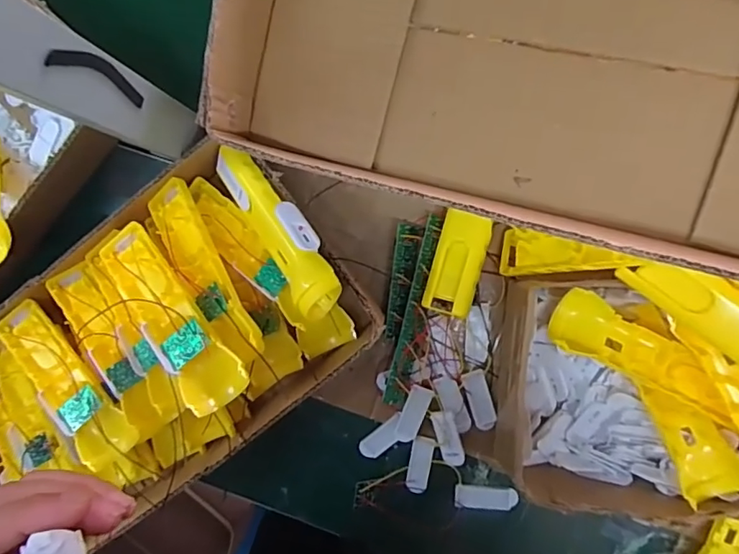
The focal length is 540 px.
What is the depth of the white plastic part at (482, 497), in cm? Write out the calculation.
Endpoints: (454, 494), (518, 500)
Physical size ≈ 6.2 cm
Size in pixels = √((518 − 454)² + (500 − 494)²) = 64 px
Distance from the camera = focal length × physical size / size in pixels = 540 × 6.2 / 64 = 52.3 cm
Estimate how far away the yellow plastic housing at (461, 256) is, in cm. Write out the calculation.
Endpoints: (472, 213), (444, 314)
Physical size ≈ 9.2 cm
Size in pixels = √((472 − 444)² + (314 − 213)²) = 105 px
Distance from the camera = focal length × physical size / size in pixels = 540 × 9.2 / 105 = 47.3 cm
